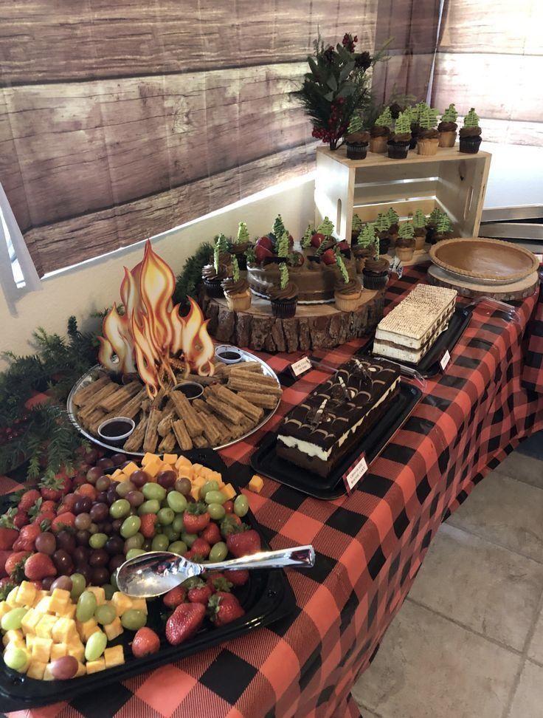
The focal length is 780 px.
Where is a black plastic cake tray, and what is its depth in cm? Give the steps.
Pixel: (335, 477)
Endpoints: (276, 480), (420, 396)
Span in the image = √((420 − 276)² + (480 − 396)²) = 167 px
Actual span ≈ 29.2 cm
Depth = focal length × actual span / span in the image = 780 × 29.2 / 167 = 136.4 cm
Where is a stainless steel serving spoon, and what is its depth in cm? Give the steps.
Pixel: (180, 569)
Endpoints: (116, 578), (314, 553)
Span in the image = √((314 − 116)² + (578 − 553)²) = 200 px
Actual span ≈ 28.2 cm
Depth = focal length × actual span / span in the image = 780 × 28.2 / 200 = 110.0 cm
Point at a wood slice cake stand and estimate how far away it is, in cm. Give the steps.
Pixel: (294, 328)
Endpoints: (208, 326), (379, 320)
Span in the image = √((379 − 208)² + (326 − 320)²) = 171 px
Actual span ≈ 37.4 cm
Depth = focal length × actual span / span in the image = 780 × 37.4 / 171 = 170.6 cm
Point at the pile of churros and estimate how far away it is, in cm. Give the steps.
Pixel: (180, 413)
Endpoints: (75, 417), (279, 401)
Span in the image = √((279 − 75)² + (417 − 401)²) = 205 px
Actual span ≈ 37.7 cm
Depth = focal length × actual span / span in the image = 780 × 37.7 / 205 = 143.4 cm
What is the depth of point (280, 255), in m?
1.755
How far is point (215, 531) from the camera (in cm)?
116.2
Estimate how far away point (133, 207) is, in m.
1.661
